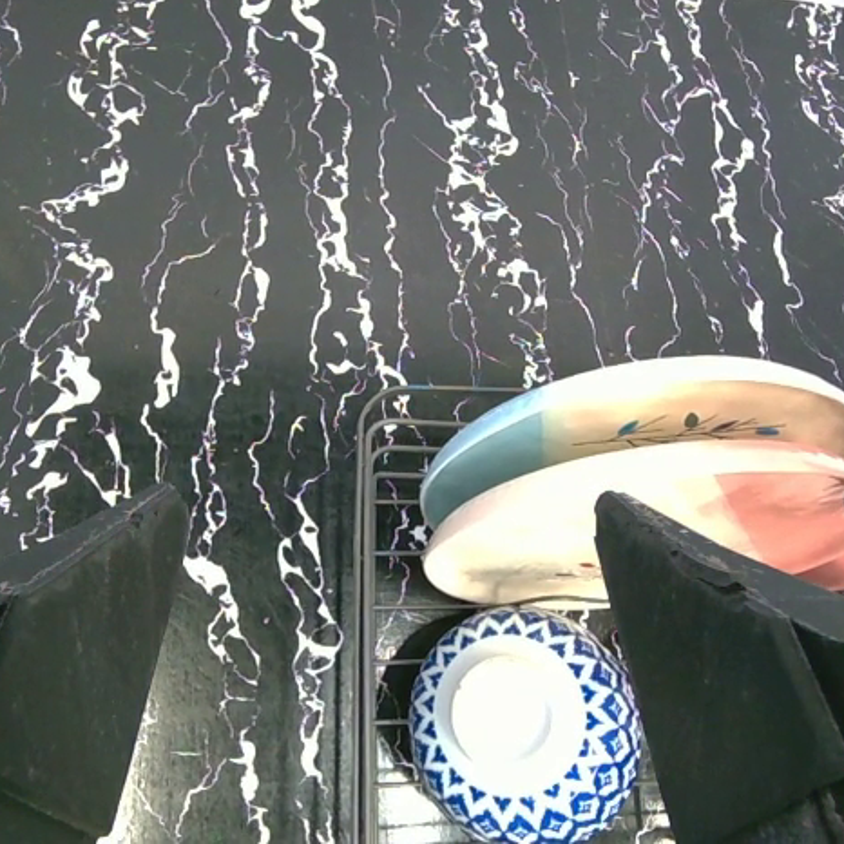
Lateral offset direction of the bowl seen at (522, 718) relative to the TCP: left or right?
right

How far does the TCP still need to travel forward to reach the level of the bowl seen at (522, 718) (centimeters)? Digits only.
1.7

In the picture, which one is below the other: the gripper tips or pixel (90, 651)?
Pixel (90, 651)

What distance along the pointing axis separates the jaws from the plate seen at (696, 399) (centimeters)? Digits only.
10.5

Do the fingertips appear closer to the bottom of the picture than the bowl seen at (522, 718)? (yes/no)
No

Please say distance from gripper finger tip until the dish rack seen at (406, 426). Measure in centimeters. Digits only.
30.3

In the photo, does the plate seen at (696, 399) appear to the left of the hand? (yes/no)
No

